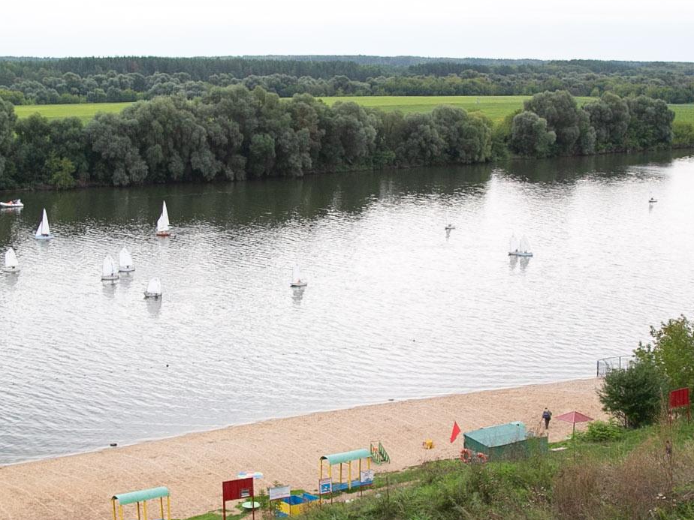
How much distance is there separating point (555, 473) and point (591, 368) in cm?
2852

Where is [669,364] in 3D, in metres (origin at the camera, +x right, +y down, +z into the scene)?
(8.53, 2.80, 28.16)

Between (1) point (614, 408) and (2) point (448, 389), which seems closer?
(1) point (614, 408)

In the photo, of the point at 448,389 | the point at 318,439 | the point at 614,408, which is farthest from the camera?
the point at 448,389

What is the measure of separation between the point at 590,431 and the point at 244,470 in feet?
36.5

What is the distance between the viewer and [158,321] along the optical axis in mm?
48901

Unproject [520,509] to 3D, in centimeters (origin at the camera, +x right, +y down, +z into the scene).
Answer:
(234, 342, 1426)

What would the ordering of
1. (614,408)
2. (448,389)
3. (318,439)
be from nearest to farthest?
1. (614,408)
2. (318,439)
3. (448,389)

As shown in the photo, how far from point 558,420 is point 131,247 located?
3812 centimetres

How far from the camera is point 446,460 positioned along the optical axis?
2575 centimetres

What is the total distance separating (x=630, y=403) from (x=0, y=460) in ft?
64.6

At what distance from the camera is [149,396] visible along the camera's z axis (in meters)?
39.1

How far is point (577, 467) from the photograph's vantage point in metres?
14.5

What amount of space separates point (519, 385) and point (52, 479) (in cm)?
1869

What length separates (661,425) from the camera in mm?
20596

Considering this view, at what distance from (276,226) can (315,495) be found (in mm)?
47529

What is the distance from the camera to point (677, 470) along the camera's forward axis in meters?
12.6

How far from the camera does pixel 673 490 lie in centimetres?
1204

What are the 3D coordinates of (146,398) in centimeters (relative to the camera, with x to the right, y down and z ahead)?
(-775, 532, 3891)

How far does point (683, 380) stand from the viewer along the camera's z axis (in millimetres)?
28151

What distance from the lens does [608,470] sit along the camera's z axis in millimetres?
13460
